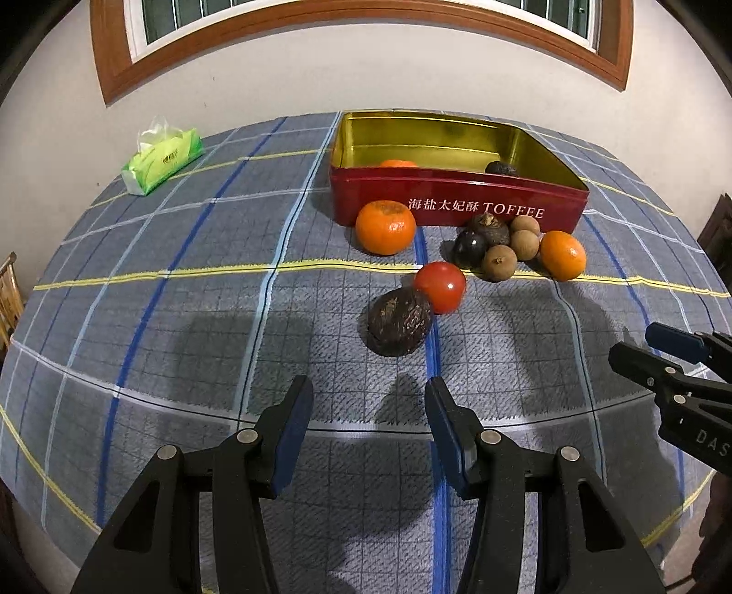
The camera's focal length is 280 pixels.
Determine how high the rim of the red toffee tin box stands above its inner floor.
49 mm
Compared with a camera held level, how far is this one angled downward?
52°
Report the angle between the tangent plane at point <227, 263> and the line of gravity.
90°
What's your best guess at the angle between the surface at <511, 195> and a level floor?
89°
